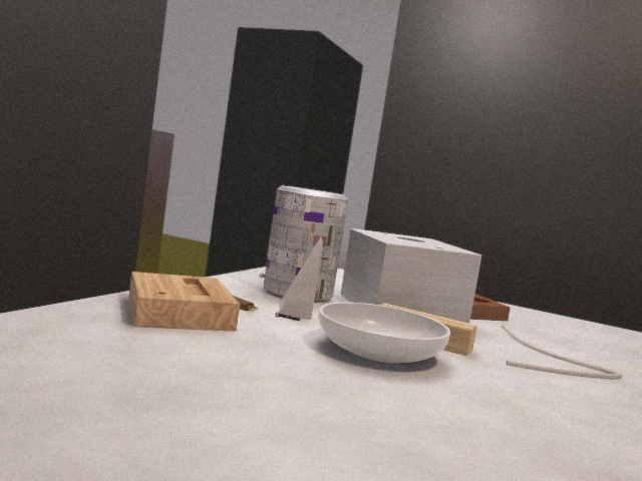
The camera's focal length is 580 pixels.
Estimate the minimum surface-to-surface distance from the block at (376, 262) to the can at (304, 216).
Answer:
17mm
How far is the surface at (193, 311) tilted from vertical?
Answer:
0°
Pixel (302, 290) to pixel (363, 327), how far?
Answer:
65mm
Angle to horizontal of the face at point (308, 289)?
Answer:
90°
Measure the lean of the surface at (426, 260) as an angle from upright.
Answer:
0°
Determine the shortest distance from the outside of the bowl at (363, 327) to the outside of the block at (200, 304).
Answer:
60mm
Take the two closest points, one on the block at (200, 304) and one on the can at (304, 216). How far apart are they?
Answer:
75mm
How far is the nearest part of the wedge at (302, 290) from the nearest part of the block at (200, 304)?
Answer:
50mm
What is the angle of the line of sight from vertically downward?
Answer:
84°
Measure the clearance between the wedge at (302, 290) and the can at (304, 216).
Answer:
11mm
